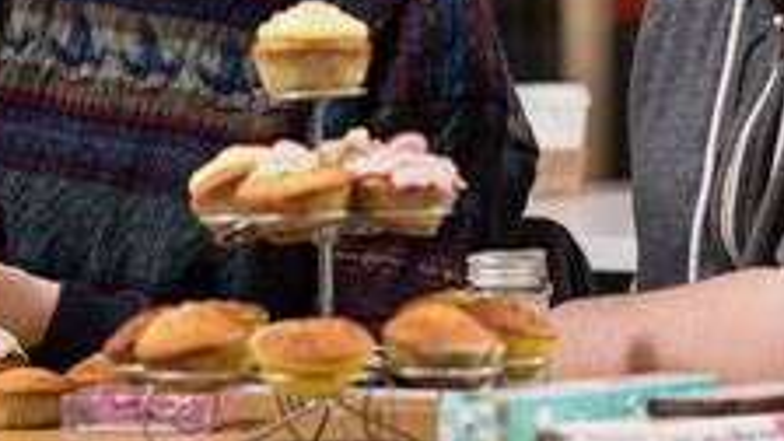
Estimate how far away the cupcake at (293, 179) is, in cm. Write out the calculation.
Endpoints: (238, 185), (350, 190)
Real span: about 6.8 cm
Span in the image = sqrt((350 - 238)^2 + (190 - 185)^2) = 112 px
Focal length: about 3220 px
Depth = focal length * real span / span in the image = 3220 * 6.8 / 112 = 195.5 cm
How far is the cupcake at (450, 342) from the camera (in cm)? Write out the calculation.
Endpoints: (382, 342), (504, 343)
Real span: about 7.3 cm
Span in the image = sqrt((504 - 382)^2 + (343 - 342)^2) = 122 px
Depth = focal length * real span / span in the image = 3220 * 7.3 / 122 = 192.7 cm
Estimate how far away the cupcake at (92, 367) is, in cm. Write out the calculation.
Endpoints: (65, 383), (113, 361)
Real span: about 3.7 cm
Span in the image = sqrt((113 - 65)^2 + (383 - 361)^2) = 53 px
Depth = focal length * real span / span in the image = 3220 * 3.7 / 53 = 224.8 cm
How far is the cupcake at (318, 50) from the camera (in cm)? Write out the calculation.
Endpoints: (250, 50), (371, 50)
Real span: about 7.9 cm
Span in the image = 371 - 250 = 121 px
Depth = focal length * real span / span in the image = 3220 * 7.9 / 121 = 210.2 cm
